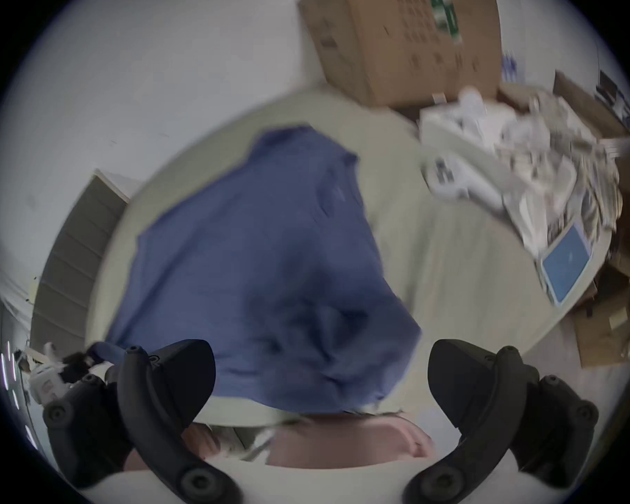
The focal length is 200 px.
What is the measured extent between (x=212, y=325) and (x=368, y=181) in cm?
31.5

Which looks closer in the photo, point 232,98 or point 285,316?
point 285,316

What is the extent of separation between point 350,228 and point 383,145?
21.0cm

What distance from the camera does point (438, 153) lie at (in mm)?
281

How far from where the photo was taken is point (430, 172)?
25.1cm

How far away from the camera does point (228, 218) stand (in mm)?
348

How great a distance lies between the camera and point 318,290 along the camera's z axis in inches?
8.61

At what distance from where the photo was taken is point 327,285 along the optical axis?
8.64 inches

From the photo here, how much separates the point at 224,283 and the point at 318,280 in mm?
150

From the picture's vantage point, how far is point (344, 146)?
0.360 m

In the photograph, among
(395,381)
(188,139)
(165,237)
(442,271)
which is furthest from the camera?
(188,139)

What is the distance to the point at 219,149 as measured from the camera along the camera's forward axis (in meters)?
0.602

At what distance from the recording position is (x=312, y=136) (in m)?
0.397

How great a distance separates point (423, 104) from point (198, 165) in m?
0.761

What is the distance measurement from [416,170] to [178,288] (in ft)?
1.504

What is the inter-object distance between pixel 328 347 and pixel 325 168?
283mm

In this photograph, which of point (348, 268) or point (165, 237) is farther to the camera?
point (165, 237)

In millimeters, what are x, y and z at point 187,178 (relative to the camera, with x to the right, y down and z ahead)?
(-451, -257, 572)

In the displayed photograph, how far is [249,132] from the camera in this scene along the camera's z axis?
1.922 feet

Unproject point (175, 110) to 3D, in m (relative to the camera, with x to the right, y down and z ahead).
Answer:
(-0.742, -0.741, 0.692)

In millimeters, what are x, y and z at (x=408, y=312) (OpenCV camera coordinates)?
(94, 62, 180)

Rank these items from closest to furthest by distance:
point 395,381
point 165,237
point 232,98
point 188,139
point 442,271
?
point 395,381 < point 442,271 < point 165,237 < point 232,98 < point 188,139

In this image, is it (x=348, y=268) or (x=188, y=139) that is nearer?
(x=348, y=268)
